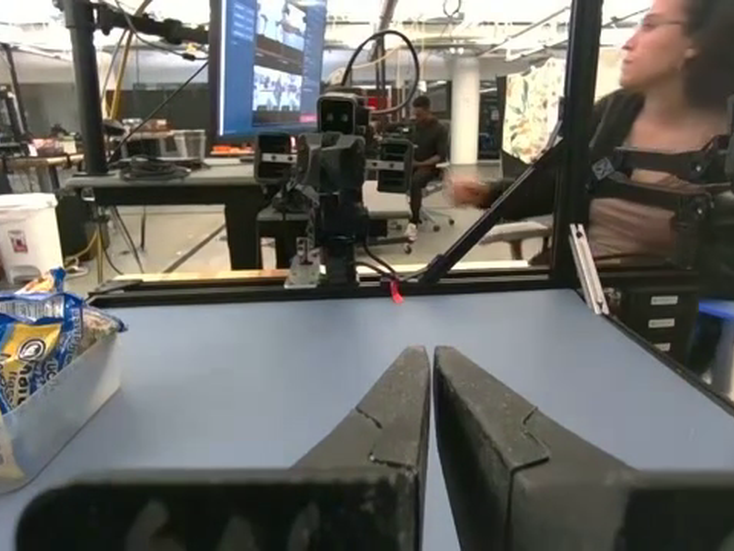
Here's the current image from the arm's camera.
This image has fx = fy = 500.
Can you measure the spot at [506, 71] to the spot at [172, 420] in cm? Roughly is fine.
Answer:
490
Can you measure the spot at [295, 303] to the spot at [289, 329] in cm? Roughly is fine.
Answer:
9
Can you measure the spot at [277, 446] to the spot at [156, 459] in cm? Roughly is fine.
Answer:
10
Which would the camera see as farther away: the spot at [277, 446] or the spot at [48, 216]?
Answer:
spot at [48, 216]
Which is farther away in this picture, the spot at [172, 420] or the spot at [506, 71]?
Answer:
spot at [506, 71]
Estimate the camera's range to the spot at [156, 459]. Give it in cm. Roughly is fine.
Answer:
41
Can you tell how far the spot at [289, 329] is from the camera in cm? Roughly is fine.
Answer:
65
